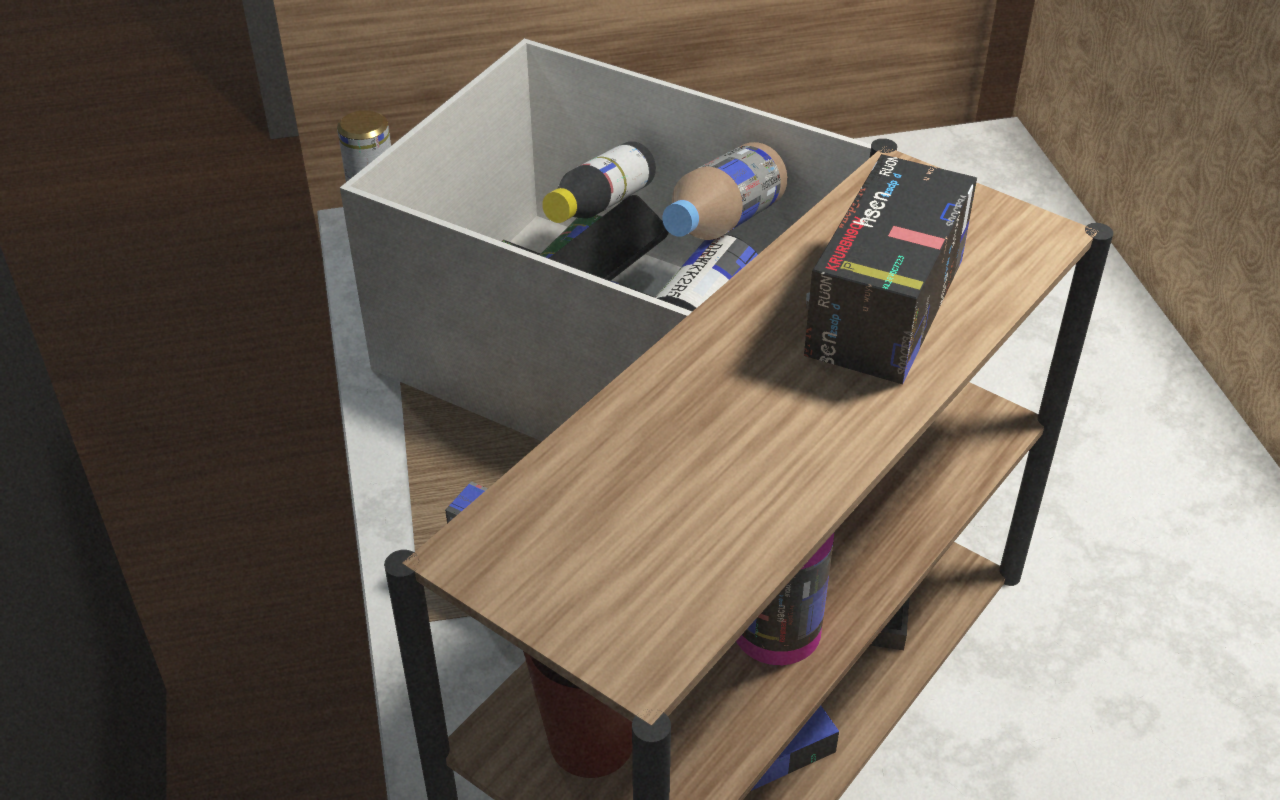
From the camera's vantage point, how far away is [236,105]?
3.349 meters

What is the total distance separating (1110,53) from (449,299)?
75.5 cm

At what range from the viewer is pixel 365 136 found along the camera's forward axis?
61.21 inches

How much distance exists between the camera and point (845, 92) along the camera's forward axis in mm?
1911

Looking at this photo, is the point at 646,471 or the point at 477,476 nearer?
the point at 646,471

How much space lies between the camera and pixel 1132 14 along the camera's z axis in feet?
4.976

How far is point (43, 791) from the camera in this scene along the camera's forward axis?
4.798ft

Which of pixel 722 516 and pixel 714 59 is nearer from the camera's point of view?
pixel 722 516

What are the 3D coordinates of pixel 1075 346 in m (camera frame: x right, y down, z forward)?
(0.320, -0.039, 1.096)

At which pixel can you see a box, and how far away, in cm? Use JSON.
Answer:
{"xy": [888, 268], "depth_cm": 89.5}

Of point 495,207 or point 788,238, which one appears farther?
point 495,207

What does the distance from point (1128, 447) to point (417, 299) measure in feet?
2.232

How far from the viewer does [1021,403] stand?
1451 millimetres

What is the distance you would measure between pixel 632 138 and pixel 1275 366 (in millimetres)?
654

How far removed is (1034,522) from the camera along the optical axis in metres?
1.233

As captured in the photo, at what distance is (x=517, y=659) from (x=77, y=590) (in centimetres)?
75.2

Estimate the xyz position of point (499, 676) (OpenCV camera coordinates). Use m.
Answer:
(-0.115, 0.226, 1.218)

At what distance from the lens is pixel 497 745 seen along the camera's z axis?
94.8 cm
